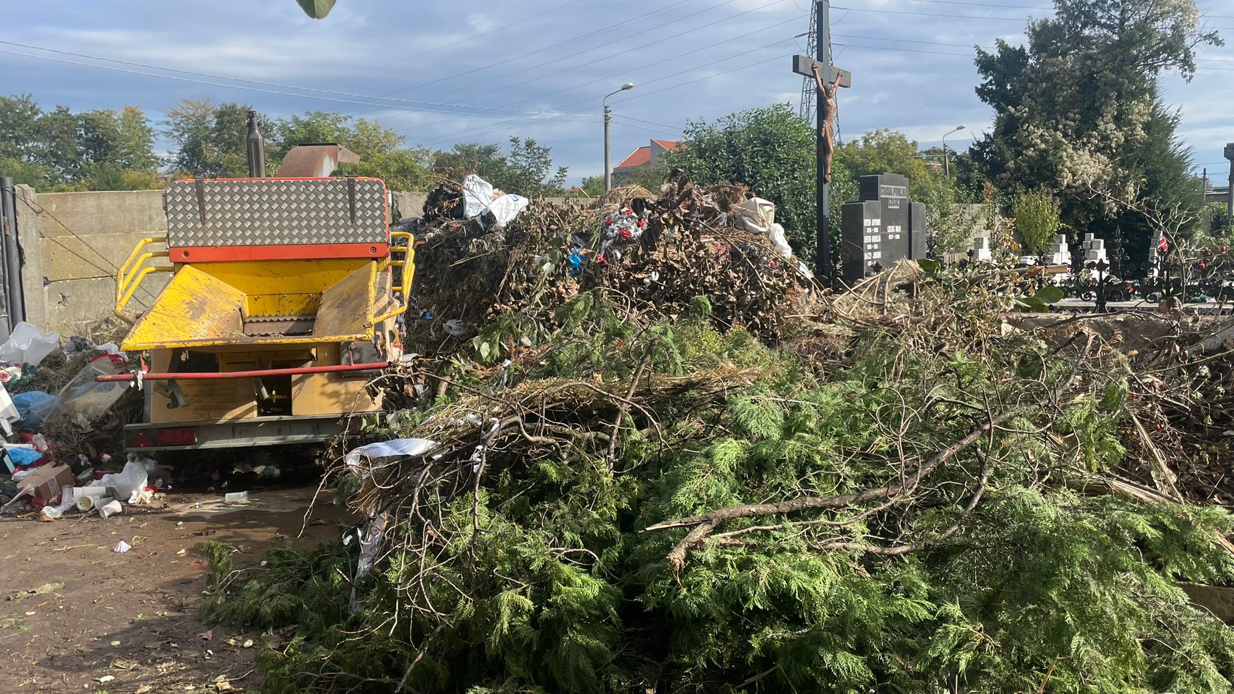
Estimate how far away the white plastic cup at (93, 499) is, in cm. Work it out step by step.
Edge pixels: (72, 495), (110, 495)
Real span ≈ 28.3 cm
Apparent span = 110 − 72 = 38 px
Focal length ≈ 930 px
Depth = focal length × real span / apparent span = 930 × 28.3 / 38 = 692.6 cm
